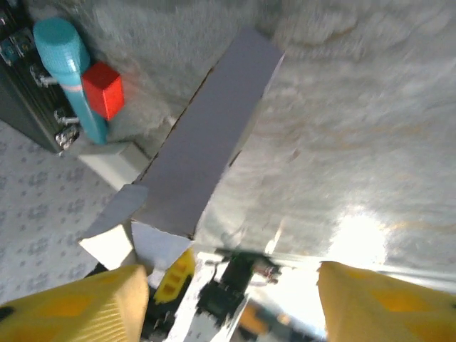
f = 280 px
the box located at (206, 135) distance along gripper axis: 65 millimeters.
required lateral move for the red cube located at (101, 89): Left.
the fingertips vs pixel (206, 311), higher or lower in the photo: Higher.
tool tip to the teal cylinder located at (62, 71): 288 millimeters.
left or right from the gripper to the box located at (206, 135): Left.
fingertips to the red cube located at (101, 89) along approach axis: 236 millimeters.
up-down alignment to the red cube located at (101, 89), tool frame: Up 25 millimeters.
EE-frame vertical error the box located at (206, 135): Up 28 millimeters.
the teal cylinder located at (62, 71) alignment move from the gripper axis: Left 170 millimeters; up 44 millimeters.
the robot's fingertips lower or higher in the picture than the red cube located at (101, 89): Lower.
